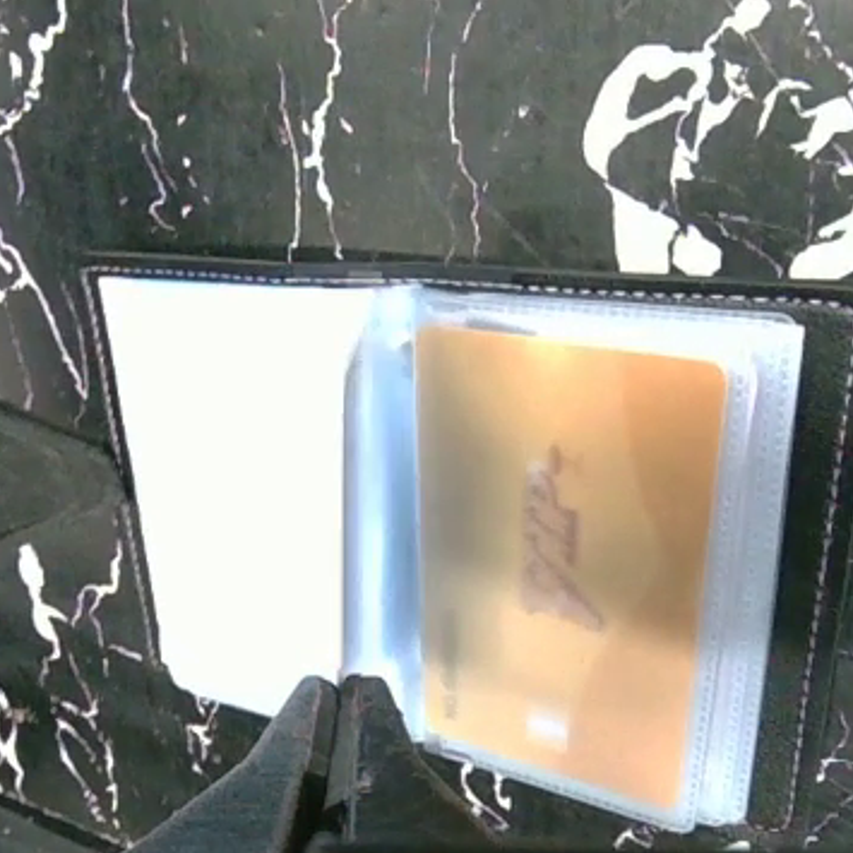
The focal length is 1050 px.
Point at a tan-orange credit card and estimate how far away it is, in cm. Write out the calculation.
Location: (573, 433)
Endpoints: (422, 557), (702, 581)
Size in the image = √((702 - 422)² + (581 - 557)²) = 281 px
Actual size ≈ 5.2 cm
Depth = focal length × actual size / size in the image = 1050 × 5.2 / 281 = 19.4 cm
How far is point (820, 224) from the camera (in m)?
0.151
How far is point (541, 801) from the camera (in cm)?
22.3
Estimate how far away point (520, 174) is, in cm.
17.0
